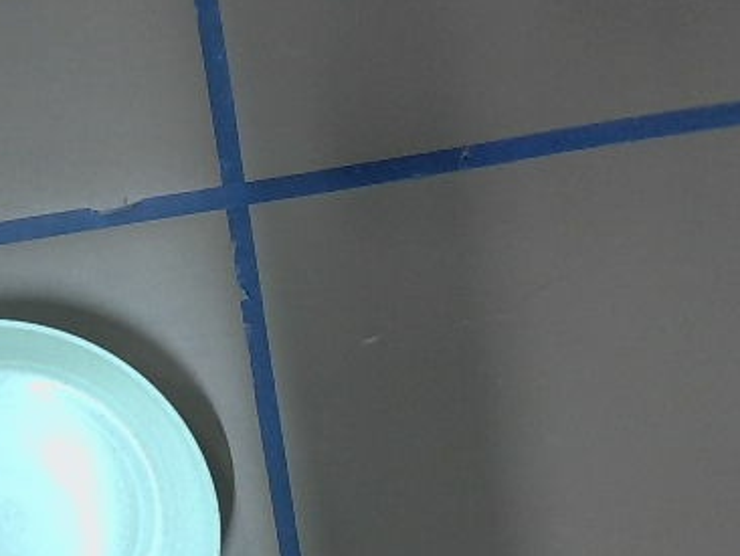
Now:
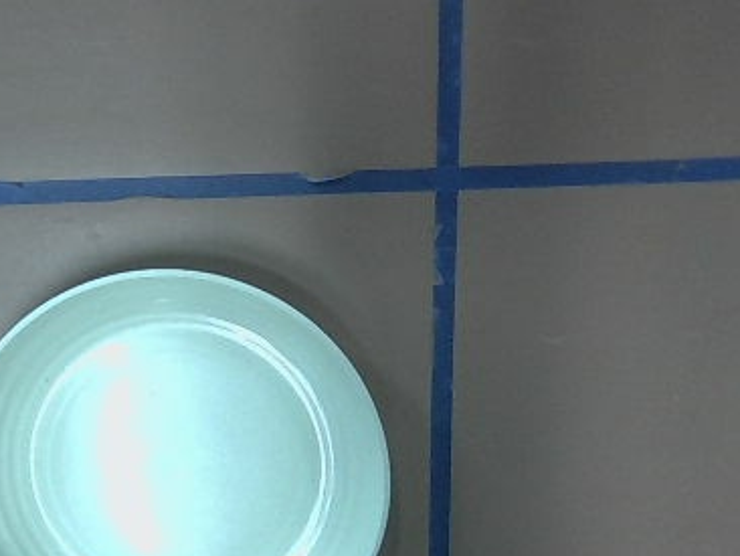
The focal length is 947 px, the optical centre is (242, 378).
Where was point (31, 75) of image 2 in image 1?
out of view
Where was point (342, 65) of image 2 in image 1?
[111, 98]
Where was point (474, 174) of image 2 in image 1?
[261, 188]
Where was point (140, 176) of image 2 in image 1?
out of view
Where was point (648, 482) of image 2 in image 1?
[487, 470]
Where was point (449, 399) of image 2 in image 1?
[275, 412]
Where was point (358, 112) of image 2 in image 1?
[135, 142]
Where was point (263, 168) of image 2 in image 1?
[52, 209]
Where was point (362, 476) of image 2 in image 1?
[195, 499]
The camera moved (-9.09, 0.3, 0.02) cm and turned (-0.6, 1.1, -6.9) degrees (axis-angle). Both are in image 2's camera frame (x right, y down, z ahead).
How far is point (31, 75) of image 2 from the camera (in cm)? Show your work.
Same point in image 1: out of view, so can't triangulate
Estimated depth ≈ 40.3 cm
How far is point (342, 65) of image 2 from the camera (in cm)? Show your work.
Same point in image 1: (111, 98)
Lens distortion: small
Corrected for the turn = (111, 98) rotated by (0.6, -1.1, 6.9) degrees = (127, 72)
Parallax in x = 127 - 342 = -215 px
Pixels from centre = 127 - 242 = -115 px
Depth = (focal length * move right - pixels from centre * move ahead) / parallax = (947 * (-9.09) - (-115) * 0.02) / (-215) = (-8608.23 - (-2.3)) / (-215) = -8605.93 / (-215) = 40.0 cm
